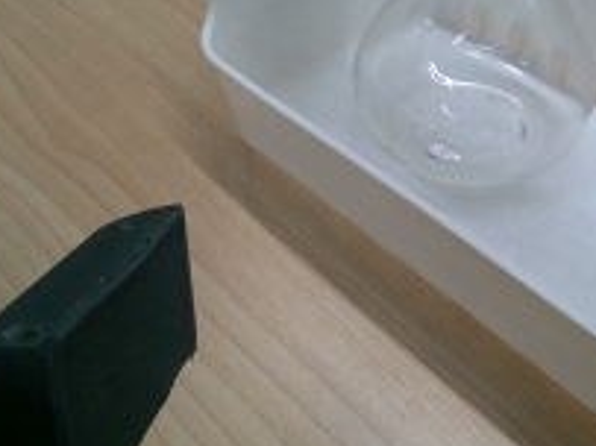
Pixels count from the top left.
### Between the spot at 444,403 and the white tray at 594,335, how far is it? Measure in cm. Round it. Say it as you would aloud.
six centimetres

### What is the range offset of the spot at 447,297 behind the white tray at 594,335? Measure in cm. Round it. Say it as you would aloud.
seven centimetres

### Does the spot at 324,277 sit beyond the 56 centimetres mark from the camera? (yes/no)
no

